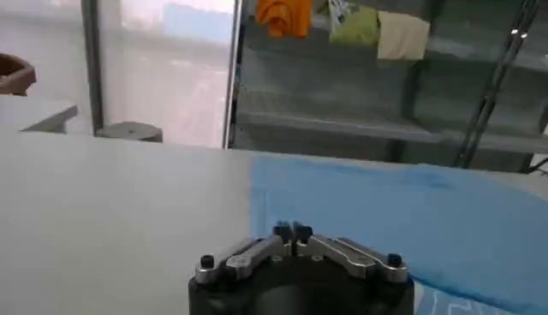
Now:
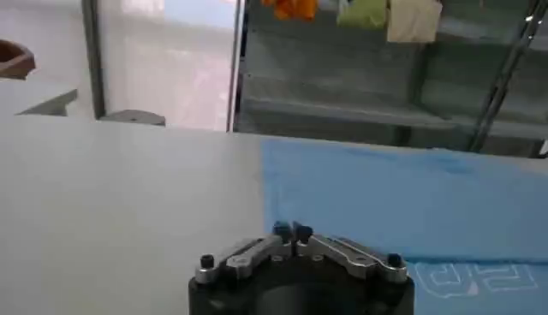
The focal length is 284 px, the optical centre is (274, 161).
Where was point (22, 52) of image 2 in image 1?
[23, 66]
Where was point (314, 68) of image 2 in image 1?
[309, 83]
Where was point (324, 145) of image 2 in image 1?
[314, 160]
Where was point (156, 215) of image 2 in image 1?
[150, 230]
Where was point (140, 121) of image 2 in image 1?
[138, 134]
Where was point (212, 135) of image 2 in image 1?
[207, 152]
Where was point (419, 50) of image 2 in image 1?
[410, 66]
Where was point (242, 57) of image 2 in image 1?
[238, 70]
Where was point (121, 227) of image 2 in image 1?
[117, 242]
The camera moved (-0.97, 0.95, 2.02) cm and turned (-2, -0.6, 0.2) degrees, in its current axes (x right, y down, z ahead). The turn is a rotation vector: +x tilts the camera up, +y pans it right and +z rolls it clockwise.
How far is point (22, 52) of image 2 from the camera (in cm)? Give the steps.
Match in image 1: (23, 66)
Lens distortion: small
With the camera's turn undone = (23, 66) rotated by (2, 0.6, -0.2) degrees = (25, 57)
Parallax in y = 57 − 52 = 5 px, too small to triangulate
Depth ≈ 110.2 cm
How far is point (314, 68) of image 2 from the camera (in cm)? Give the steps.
Match in image 1: (309, 83)
Lens distortion: small
With the camera's turn undone = (309, 83) rotated by (2, 0.6, -0.2) degrees = (312, 72)
Parallax in y = 72 − 68 = 4 px, too small to triangulate
Depth ≈ 136.6 cm
